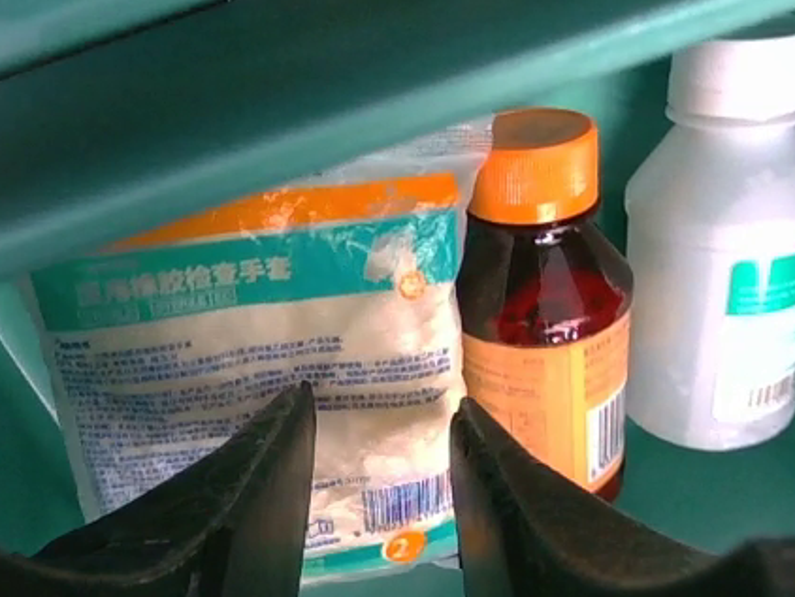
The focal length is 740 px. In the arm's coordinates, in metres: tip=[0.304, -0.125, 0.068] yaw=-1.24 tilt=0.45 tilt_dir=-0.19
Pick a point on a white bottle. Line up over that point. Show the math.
White bottle: at (733, 204)
Spot straight below the gripper: (376, 405)
Error right in the picture ≈ 0.080 m
Error up in the picture ≈ 0.034 m
Picture right, in the arm's axes = (cos(yaw), sin(yaw)) = (cos(-1.24), sin(-1.24)) = (0.325, -0.946)
Picture up, in the arm's axes = (-sin(yaw), cos(yaw)) = (0.946, 0.325)
Move = error right * picture right + error up * picture up = 0.080 * (0.325, -0.946) + 0.034 * (0.946, 0.325) = (0.058, -0.065) m
Target = tip + move = (0.304, -0.125) + (0.058, -0.065) = (0.362, -0.190) m
Length of the move = sqrt(0.058^2 + (-0.065)^2) = 0.087 m
Lined up before moving (within 0.02 m)? 0.087 >= 0.02, so no
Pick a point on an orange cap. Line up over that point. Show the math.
Orange cap: at (537, 179)
Spot straight below the gripper: (376, 405)
Error right in the picture ≈ 0.036 m
Error up in the picture ≈ 0.040 m
Picture right, in the arm's axes = (cos(yaw), sin(yaw)) = (cos(-1.24), sin(-1.24)) = (0.325, -0.946)
Picture up, in the arm's axes = (-sin(yaw), cos(yaw)) = (0.946, 0.325)
Move = error right * picture right + error up * picture up = 0.036 * (0.325, -0.946) + 0.040 * (0.946, 0.325) = (0.050, -0.021) m
Target = tip + move = (0.304, -0.125) + (0.050, -0.021) = (0.354, -0.146) m
Length of the move = sqrt(0.050^2 + (-0.021)^2) = 0.054 m
Lined up before moving (within 0.02 m)? 0.054 >= 0.02, so no
